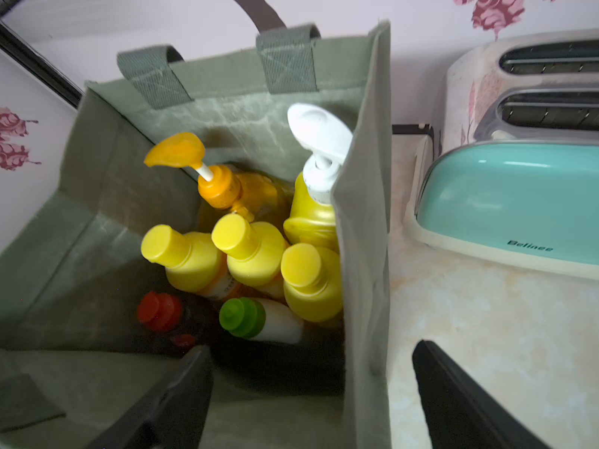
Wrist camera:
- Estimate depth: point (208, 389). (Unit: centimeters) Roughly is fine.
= 9
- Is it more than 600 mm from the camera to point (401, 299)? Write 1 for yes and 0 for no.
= 0
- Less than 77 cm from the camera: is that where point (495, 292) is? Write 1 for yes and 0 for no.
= 1
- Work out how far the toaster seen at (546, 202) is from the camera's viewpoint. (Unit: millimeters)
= 220
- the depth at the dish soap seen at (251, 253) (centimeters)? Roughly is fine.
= 21
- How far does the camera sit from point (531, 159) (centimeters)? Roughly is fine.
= 20
